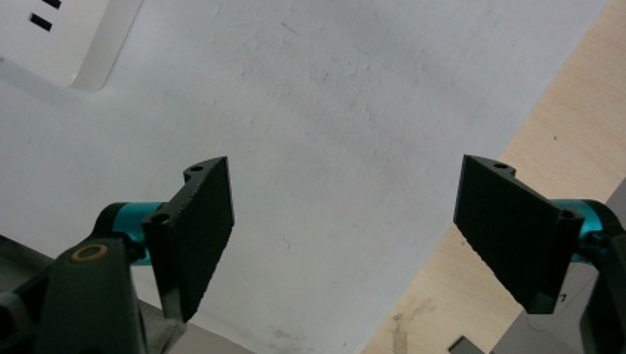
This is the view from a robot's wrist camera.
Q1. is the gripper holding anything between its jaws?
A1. no, there's nothing between the jaws.

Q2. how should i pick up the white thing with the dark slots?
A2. grip its sides, keep it dry

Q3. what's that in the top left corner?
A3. it's a white plastic block with dark slots, which looks like a power strip.

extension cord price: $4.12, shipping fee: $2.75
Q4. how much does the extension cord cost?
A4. the extension cord costs $4.12.

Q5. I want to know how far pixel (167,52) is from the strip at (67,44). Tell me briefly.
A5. approx 2.2 in

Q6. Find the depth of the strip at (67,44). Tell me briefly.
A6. Estimated at 7.4 in.

